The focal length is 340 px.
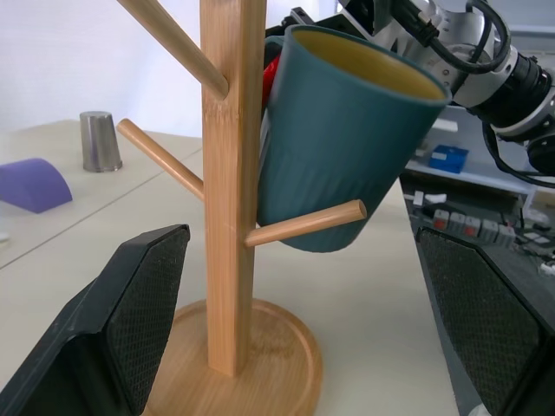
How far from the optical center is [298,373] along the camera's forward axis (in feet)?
0.746

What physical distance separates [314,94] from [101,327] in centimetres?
11.2

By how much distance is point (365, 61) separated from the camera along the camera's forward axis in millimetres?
182

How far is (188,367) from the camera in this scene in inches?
8.80

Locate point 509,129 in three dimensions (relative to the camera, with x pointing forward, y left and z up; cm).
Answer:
(33.9, -23.3, 8.0)

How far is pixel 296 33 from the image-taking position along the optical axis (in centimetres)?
15.2

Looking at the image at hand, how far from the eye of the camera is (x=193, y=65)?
4.81 inches

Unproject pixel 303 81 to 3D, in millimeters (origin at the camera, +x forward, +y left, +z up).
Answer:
(137, -11, 51)

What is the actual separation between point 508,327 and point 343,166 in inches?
3.69

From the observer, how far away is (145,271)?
7.2 centimetres

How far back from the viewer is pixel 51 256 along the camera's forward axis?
33.7 cm

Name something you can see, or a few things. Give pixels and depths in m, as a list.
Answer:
- post (231,216): 0.169 m

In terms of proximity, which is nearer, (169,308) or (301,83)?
(169,308)

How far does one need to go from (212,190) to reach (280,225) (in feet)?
0.120

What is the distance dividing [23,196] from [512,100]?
541 millimetres

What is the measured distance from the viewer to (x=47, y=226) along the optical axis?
1.266 feet

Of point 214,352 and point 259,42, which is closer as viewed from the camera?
point 259,42

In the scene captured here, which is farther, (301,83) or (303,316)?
(303,316)
